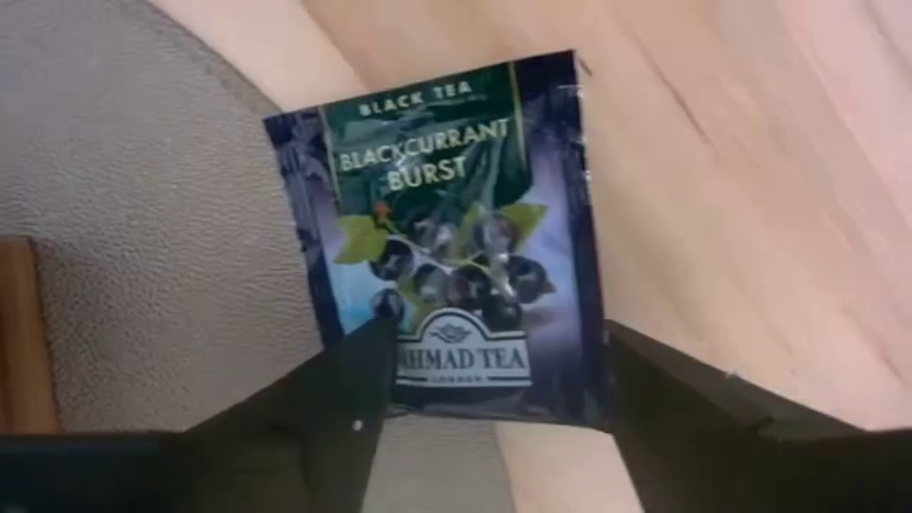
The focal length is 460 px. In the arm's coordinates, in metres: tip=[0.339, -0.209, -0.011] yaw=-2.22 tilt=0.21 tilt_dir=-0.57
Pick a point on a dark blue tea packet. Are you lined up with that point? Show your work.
Dark blue tea packet: pixel (455, 244)
Going straight down, the gripper lands at: (497, 337)
Offset right in the picture ≈ -0.010 m
Offset up in the picture ≈ 0.025 m
Picture right, in the arm's axes = (cos(yaw), sin(yaw)) = (cos(-2.22), sin(-2.22)) = (-0.605, -0.797)
Picture up, in the arm's axes = (-sin(yaw), cos(yaw)) = (0.797, -0.605)
Move = offset right × picture right + offset up × picture up = -0.010 × (-0.605, -0.797) + 0.025 × (0.797, -0.605) = (0.026, -0.007) m
New position = tip + move = (0.339, -0.209) + (0.026, -0.007) = (0.365, -0.216) m
Distance to move = √(0.026² + (-0.007)²) = 0.027 m
Lined up (within 0.02 m)? 0.027 ≥ 0.02, so no
